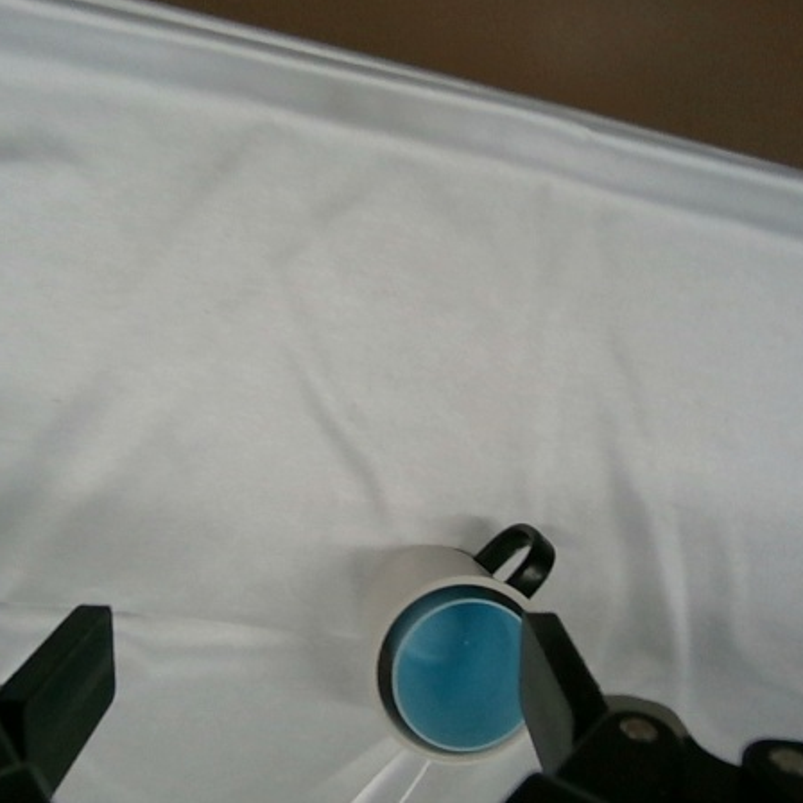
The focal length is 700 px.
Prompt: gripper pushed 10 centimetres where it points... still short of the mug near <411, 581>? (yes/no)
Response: yes

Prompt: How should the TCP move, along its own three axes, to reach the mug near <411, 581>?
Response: 36 millimetres to the right, 64 millimetres down, 204 millimetres forward

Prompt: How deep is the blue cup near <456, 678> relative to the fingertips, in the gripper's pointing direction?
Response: 178 millimetres

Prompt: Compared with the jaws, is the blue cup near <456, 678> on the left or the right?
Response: right

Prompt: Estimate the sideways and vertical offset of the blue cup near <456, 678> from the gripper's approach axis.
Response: 58 millimetres to the right, 105 millimetres down

